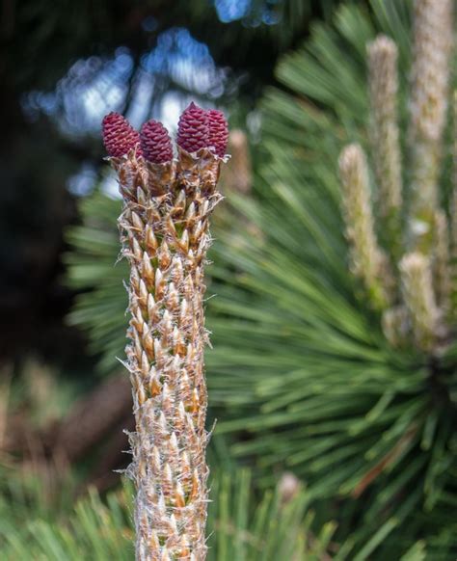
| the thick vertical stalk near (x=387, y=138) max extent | 7.0 cm |
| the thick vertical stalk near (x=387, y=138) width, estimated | 0.9 cm |
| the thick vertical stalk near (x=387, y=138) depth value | 36.7 cm |
